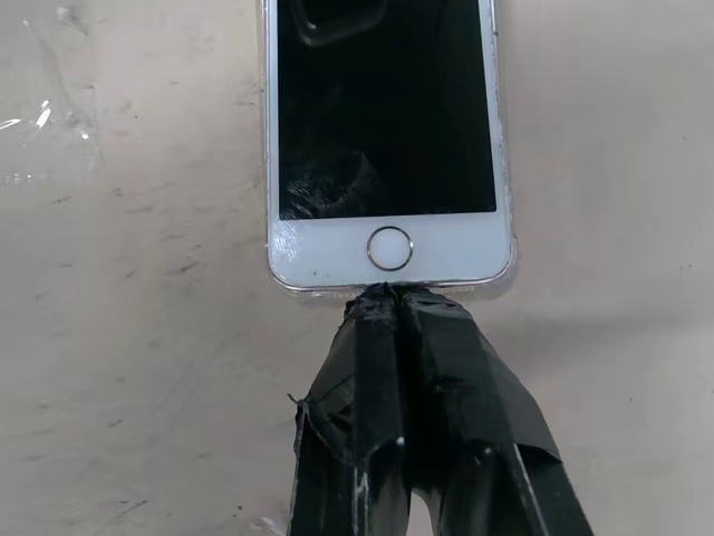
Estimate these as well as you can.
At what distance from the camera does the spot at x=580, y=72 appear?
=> 115 millimetres.
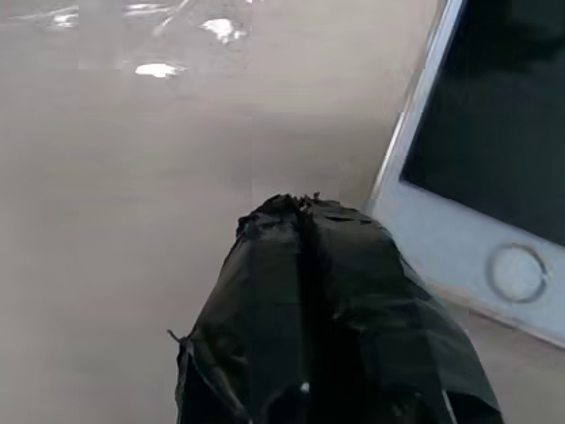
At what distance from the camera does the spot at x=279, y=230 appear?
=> 80 millimetres.
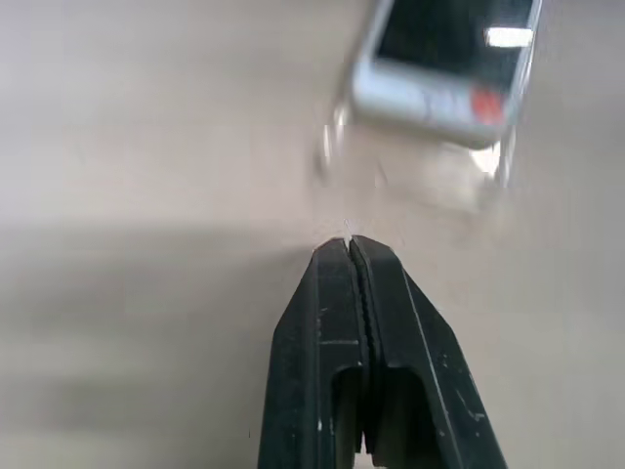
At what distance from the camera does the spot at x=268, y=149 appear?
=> 119 millimetres.
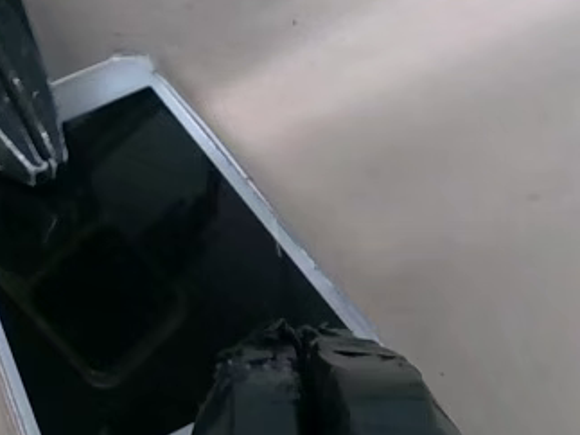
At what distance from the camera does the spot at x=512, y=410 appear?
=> 113 millimetres.
